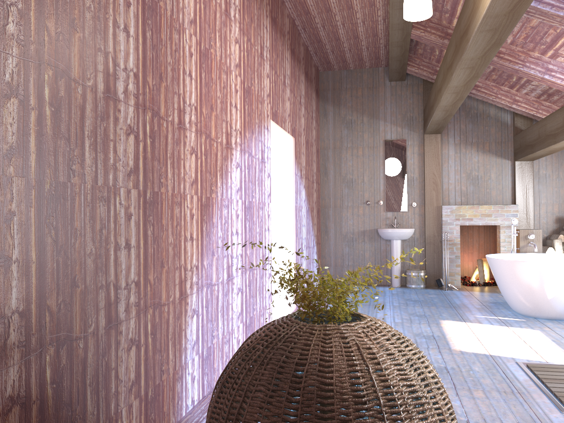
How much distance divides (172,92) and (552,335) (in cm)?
412

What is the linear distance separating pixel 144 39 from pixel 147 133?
46 centimetres

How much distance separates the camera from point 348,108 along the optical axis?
8.26m

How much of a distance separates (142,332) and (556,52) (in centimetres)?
529

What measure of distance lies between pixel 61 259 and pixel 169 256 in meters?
0.91

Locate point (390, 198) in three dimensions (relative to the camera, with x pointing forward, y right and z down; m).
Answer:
(8.08, 1.80, -0.21)

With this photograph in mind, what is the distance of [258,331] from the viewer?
1.98 metres

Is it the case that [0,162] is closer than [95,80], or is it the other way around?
[0,162]

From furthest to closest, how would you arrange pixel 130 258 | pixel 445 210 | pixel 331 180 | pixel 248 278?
1. pixel 331 180
2. pixel 445 210
3. pixel 248 278
4. pixel 130 258

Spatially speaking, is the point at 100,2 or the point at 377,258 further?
the point at 377,258

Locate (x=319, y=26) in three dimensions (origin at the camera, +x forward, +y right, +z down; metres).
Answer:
(6.37, 0.49, -2.42)

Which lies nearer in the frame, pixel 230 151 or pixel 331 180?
pixel 230 151

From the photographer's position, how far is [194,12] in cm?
307

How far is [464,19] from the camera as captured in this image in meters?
3.94

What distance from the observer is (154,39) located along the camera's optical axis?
2541mm

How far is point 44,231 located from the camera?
172 centimetres

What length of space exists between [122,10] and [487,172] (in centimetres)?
687

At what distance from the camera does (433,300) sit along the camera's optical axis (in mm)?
6590

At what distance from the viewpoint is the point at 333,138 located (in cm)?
832

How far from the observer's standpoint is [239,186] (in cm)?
395

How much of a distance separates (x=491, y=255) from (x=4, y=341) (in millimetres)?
5722

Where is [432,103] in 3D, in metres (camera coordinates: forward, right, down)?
(6.49, 2.00, -1.43)

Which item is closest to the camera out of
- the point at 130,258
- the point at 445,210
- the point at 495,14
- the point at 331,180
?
the point at 130,258
